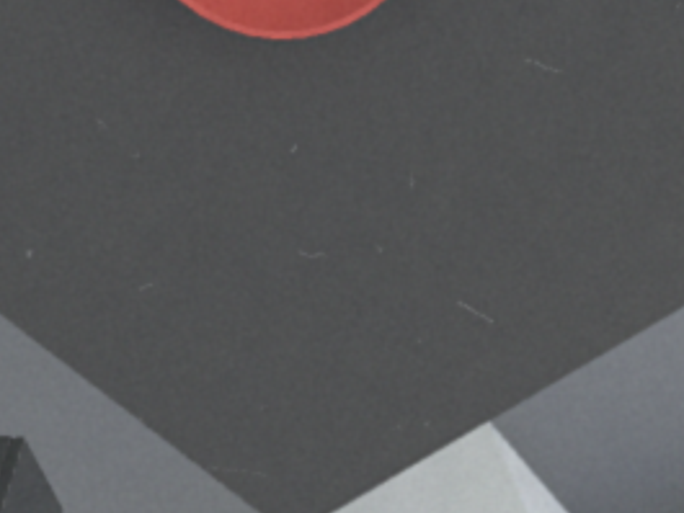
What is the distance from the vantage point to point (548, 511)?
1528 millimetres

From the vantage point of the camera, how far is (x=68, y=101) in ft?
1.421

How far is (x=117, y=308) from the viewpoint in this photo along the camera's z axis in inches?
19.86

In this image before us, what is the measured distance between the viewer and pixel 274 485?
0.610m

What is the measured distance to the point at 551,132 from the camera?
490 millimetres

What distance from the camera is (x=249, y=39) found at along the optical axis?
0.431 metres

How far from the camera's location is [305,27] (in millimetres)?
399

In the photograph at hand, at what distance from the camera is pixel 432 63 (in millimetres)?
454

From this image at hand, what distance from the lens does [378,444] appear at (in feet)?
1.988
